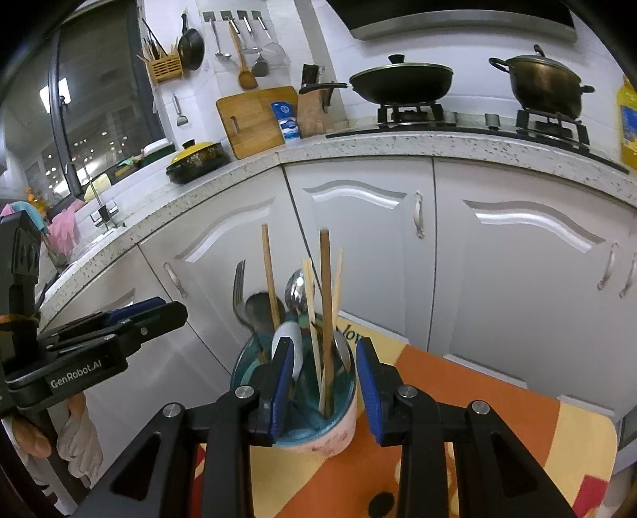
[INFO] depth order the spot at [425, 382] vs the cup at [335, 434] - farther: The spot at [425, 382]
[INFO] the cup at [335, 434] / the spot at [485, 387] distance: 22 cm
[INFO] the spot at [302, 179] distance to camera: 66 cm
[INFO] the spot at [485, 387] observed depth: 25 cm
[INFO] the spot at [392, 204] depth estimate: 52 cm
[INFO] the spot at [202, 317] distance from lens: 62 cm
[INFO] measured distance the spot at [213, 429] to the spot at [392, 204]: 55 cm
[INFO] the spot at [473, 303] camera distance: 52 cm
